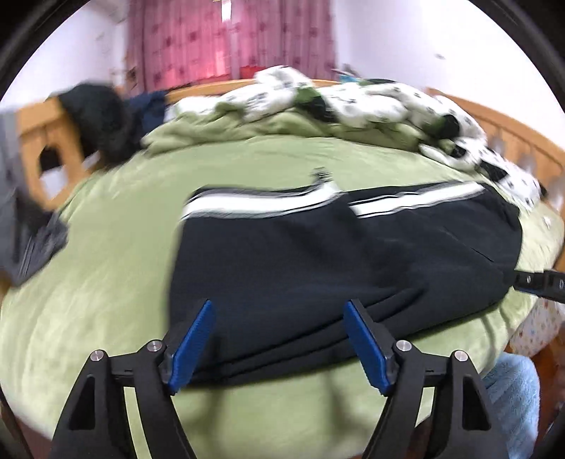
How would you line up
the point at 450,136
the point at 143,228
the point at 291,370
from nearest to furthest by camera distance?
the point at 291,370 → the point at 143,228 → the point at 450,136

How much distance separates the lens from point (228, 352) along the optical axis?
0.149 metres

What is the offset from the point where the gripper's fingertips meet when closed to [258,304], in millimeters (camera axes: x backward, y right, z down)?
(-49, -17, 15)

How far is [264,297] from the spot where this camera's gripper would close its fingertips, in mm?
59

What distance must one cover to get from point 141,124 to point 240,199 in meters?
0.918

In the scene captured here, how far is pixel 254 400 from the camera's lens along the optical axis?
0.460 feet

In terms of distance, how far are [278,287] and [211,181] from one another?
358 mm

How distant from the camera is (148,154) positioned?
78.1 cm

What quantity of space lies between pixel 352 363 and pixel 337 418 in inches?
2.04

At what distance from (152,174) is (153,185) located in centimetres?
9.7

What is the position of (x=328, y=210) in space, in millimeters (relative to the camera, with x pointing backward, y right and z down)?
(-269, 63, -44)

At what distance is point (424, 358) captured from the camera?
0.064 metres

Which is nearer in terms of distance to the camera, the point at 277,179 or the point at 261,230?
the point at 261,230

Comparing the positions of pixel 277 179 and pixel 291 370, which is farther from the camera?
pixel 277 179

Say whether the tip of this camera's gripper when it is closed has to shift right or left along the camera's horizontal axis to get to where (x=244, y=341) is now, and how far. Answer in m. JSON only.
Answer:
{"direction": "left", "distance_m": 0.026}

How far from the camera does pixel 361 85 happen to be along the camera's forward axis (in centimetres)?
70.2

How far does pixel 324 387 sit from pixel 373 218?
0.241 meters

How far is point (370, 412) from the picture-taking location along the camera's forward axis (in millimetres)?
126

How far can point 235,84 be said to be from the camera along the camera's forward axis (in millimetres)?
855

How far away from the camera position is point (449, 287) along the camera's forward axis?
0.624 ft

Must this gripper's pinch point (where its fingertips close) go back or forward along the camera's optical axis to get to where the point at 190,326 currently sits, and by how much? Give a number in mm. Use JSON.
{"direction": "back", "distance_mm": 42}

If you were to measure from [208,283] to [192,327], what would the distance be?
0.115 metres

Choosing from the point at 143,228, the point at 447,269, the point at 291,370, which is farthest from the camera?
the point at 143,228

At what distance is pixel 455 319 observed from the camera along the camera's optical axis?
18.0cm

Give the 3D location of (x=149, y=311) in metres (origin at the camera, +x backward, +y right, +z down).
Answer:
(-0.202, -0.142, 0.073)

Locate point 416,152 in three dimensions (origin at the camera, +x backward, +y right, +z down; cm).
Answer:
(-72.7, 58.2, -39.2)

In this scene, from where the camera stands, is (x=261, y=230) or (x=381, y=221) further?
(x=381, y=221)
